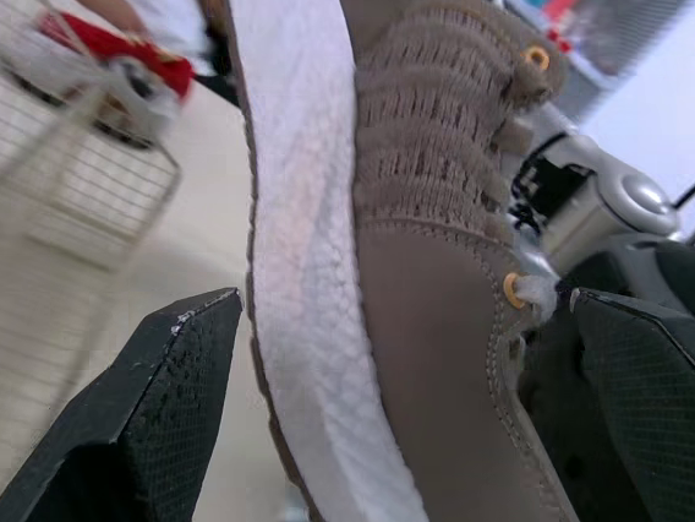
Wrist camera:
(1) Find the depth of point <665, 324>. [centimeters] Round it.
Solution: 7 cm.
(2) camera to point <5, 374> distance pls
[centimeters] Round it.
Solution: 29 cm.
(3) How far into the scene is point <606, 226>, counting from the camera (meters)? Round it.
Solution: 0.30 m.
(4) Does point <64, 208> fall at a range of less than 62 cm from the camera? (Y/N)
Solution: Y.
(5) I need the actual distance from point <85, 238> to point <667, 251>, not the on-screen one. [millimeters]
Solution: 402 mm.
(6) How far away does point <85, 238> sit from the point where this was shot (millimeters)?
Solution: 389 mm.
